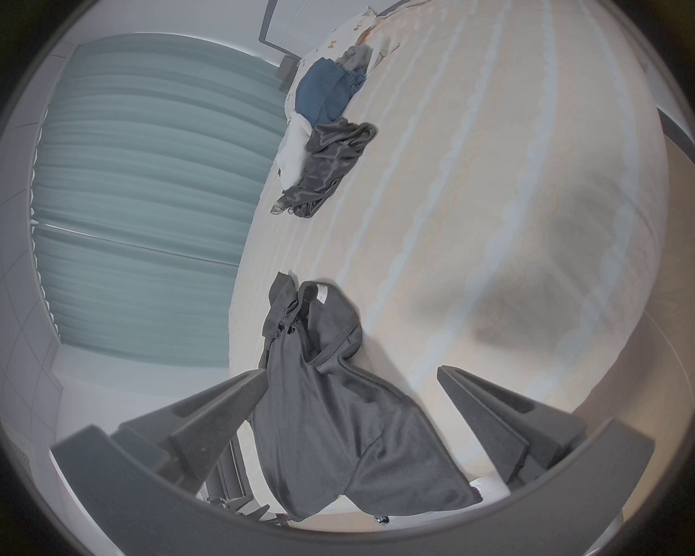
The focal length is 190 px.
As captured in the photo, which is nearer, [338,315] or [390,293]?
[390,293]

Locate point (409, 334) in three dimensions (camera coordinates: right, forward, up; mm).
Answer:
(56, 160, -50)

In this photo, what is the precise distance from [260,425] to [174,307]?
6.062 feet

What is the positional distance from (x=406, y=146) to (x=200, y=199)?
1652 mm

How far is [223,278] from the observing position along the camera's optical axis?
1.621m

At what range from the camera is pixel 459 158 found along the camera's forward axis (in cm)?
14.0

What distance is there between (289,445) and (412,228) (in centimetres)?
43.8

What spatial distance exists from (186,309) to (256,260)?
5.153ft

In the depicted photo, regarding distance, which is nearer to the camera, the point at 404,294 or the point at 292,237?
the point at 404,294

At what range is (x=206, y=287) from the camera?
157.5 cm

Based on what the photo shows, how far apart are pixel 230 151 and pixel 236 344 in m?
1.368

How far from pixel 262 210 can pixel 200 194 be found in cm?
81.6

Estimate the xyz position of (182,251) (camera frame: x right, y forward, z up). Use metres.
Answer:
(-1.430, 1.304, 0.238)

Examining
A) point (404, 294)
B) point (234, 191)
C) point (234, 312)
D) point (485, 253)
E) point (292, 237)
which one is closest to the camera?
point (485, 253)

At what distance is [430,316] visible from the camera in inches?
5.79

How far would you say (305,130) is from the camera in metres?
0.315

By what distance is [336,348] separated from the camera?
0.219 m

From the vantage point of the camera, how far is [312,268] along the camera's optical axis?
0.325 metres

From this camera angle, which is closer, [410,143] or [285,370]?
[410,143]

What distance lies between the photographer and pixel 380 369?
0.581 feet

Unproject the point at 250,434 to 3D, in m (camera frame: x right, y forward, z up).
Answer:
(-0.359, 0.528, -0.583)

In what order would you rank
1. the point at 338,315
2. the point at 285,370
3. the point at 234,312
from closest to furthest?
1. the point at 338,315
2. the point at 285,370
3. the point at 234,312

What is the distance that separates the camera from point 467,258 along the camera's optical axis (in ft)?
0.425
